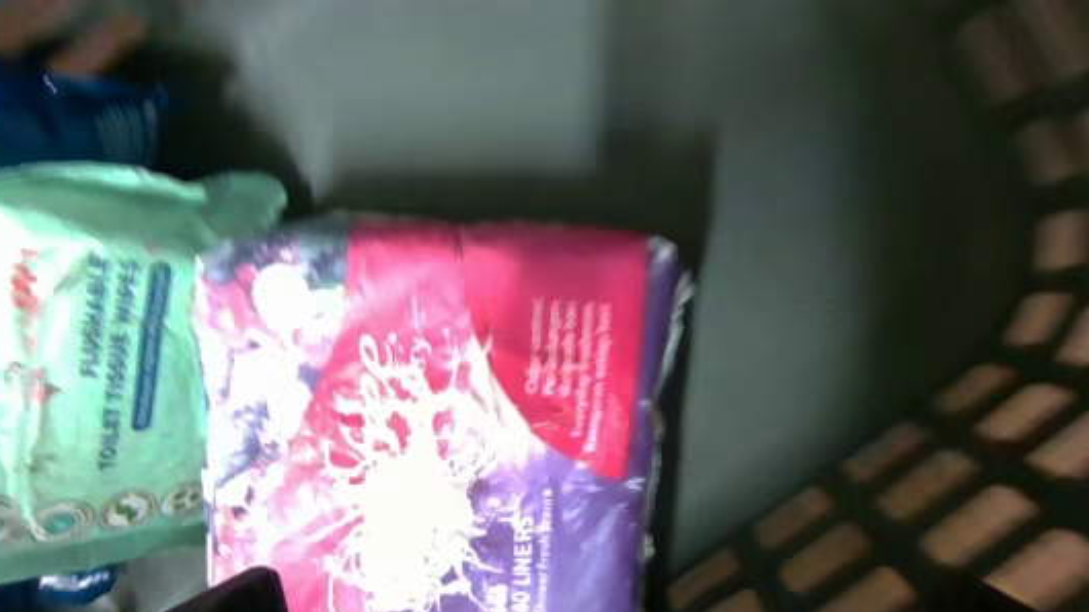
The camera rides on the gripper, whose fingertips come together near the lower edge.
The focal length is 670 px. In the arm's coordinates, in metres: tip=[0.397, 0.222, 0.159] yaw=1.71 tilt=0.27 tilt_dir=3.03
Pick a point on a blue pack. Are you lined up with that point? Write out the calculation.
Blue pack: at (27, 116)
Spot straight below the gripper: (575, 442)
Gap right in the picture: about -0.139 m
Gap up in the picture: about 0.081 m
Picture right, in the arm's axes = (cos(yaw), sin(yaw)) = (cos(1.71), sin(1.71)) = (-0.139, 0.990)
Picture up, in the arm's axes = (-sin(yaw), cos(yaw)) = (-0.990, -0.139)
Move = gap right * picture right + gap up * picture up = -0.139 * (-0.139, 0.990) + 0.081 * (-0.990, -0.139) = (-0.061, -0.149) m
Goal = tip + move = (0.397, 0.222) + (-0.061, -0.149) = (0.336, 0.073) m
Distance to move = sqrt((-0.061)^2 + (-0.149)^2) = 0.161 m
Lined up (within 0.02 m)? 0.161 >= 0.02, so no
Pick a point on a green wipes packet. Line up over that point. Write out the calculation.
Green wipes packet: at (72, 239)
Spot straight below the gripper: (575, 442)
Gap right in the picture: about -0.124 m
Gap up in the picture: about 0.051 m
Picture right, in the arm's axes = (cos(yaw), sin(yaw)) = (cos(1.71), sin(1.71)) = (-0.139, 0.990)
Picture up, in the arm's axes = (-sin(yaw), cos(yaw)) = (-0.990, -0.139)
Move = gap right * picture right + gap up * picture up = -0.124 * (-0.139, 0.990) + 0.051 * (-0.990, -0.139) = (-0.033, -0.130) m
Goal = tip + move = (0.397, 0.222) + (-0.033, -0.130) = (0.364, 0.092) m
Distance to move = sqrt((-0.033)^2 + (-0.130)^2) = 0.134 m
Lined up before moving (within 0.02 m)? 0.134 >= 0.02, so no
